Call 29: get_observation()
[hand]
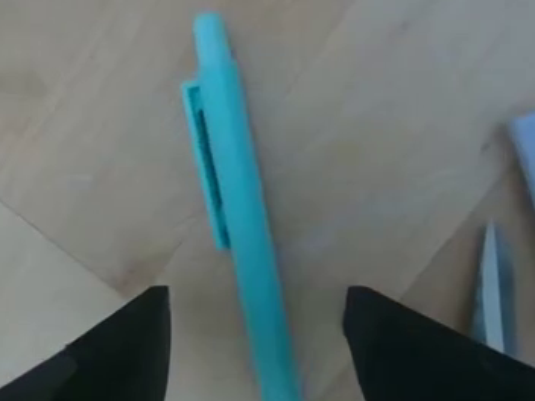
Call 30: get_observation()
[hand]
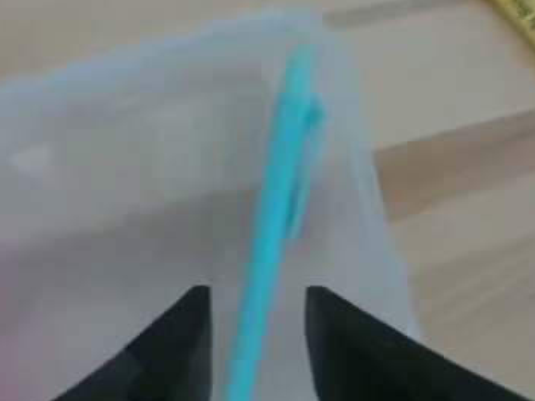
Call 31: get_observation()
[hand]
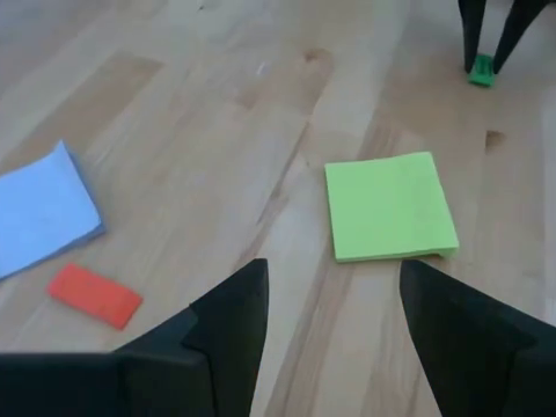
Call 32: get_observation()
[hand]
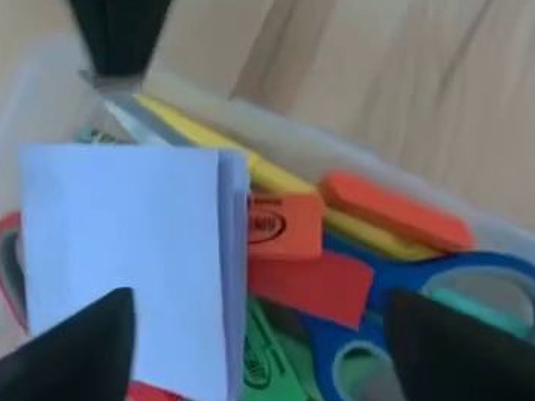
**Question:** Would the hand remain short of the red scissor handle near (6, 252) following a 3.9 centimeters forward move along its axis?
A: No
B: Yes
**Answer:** B

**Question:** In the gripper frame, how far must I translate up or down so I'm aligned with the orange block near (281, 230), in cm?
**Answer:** 0.3 centimeters up

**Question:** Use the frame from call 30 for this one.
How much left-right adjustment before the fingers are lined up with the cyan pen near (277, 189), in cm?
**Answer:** 0.9 centimeters right

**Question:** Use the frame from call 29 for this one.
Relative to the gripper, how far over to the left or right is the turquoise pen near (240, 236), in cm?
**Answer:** 0.5 centimeters left

